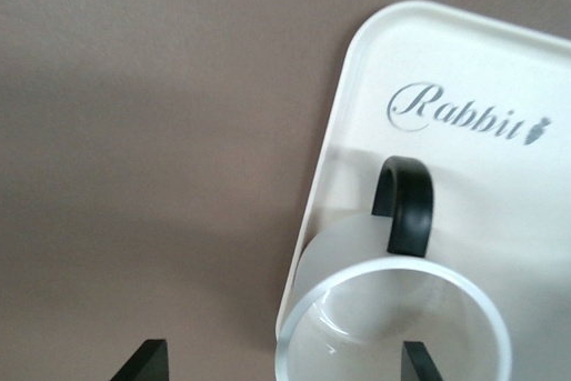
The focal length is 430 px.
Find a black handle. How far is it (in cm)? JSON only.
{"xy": [404, 189], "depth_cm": 17.4}
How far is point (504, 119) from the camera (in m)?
0.231
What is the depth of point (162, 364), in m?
0.149
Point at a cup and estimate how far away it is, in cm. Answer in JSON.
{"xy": [368, 294], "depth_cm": 25.5}
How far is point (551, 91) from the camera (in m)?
0.227
